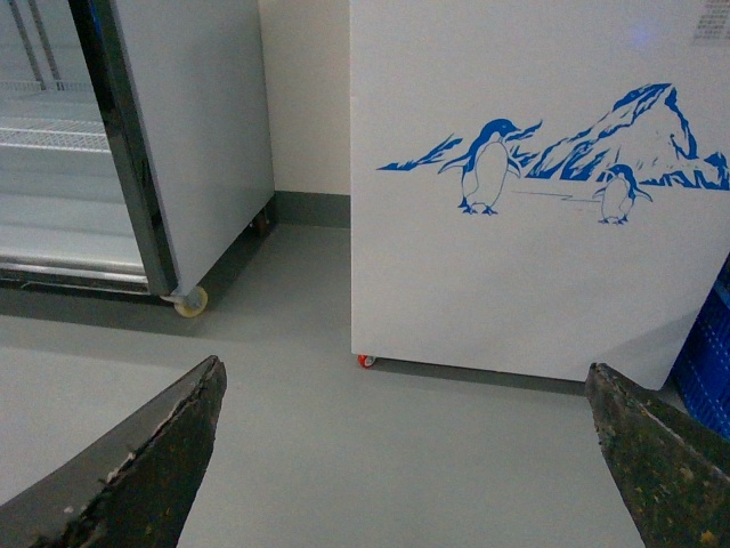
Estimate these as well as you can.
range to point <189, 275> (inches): 33
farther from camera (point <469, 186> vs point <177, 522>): point <469, 186>
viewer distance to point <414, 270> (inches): 27
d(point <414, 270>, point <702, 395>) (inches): 20
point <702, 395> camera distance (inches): 28
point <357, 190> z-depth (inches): 25
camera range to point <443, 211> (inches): 25
